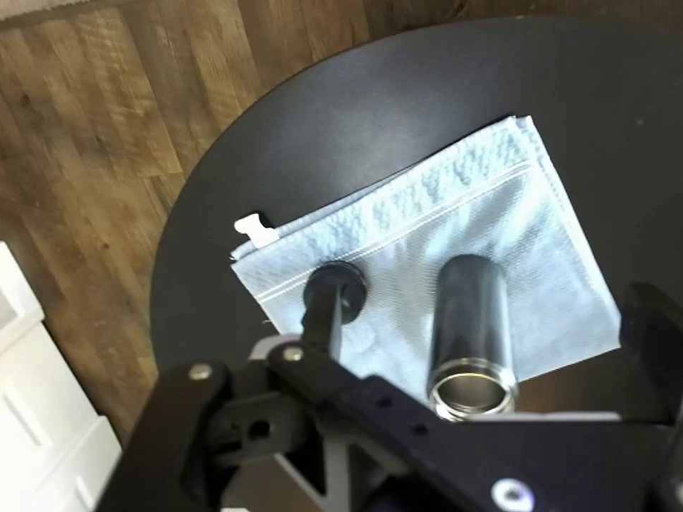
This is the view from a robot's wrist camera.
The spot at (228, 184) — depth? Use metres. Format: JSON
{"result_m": 0.643}
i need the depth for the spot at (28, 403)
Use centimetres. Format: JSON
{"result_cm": 173.1}
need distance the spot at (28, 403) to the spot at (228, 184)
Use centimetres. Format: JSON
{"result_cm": 148.0}
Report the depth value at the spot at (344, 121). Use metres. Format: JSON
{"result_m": 0.563}
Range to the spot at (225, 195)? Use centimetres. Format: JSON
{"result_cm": 65.1}
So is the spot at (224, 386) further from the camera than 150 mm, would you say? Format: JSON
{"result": false}
